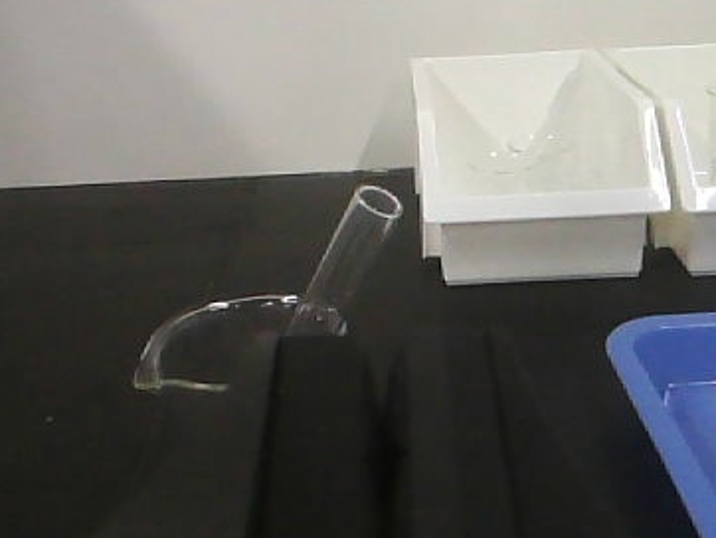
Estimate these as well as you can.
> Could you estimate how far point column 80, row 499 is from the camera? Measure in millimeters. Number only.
462
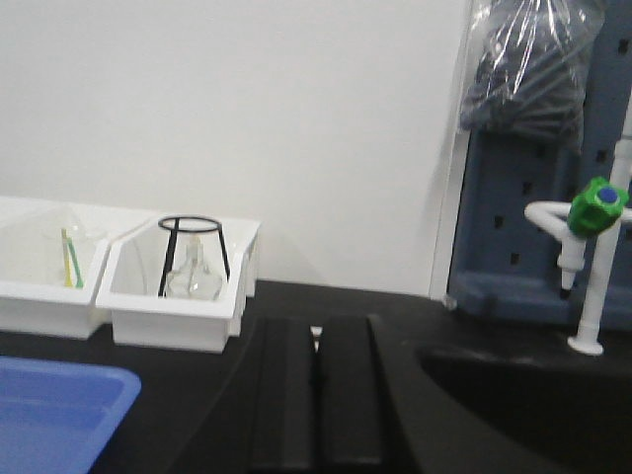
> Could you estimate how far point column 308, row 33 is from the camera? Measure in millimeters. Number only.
753
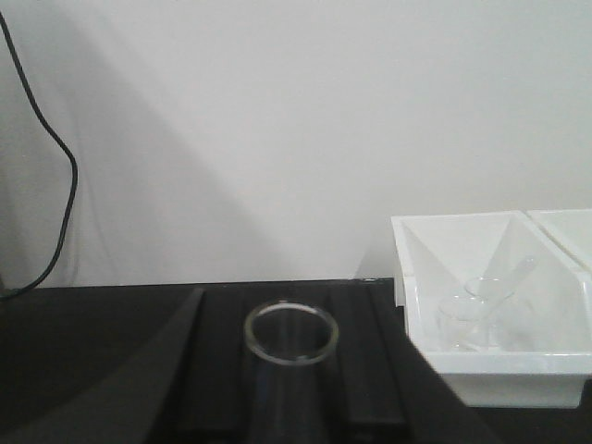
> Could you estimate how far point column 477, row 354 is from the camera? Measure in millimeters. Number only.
376
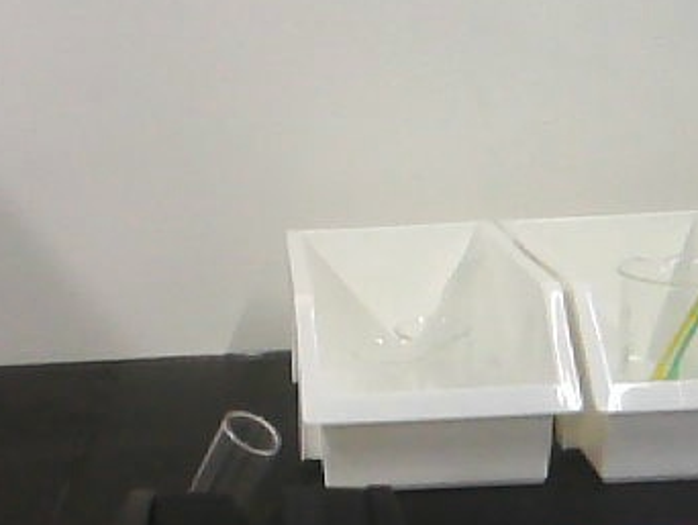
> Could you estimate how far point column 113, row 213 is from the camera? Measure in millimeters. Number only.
798
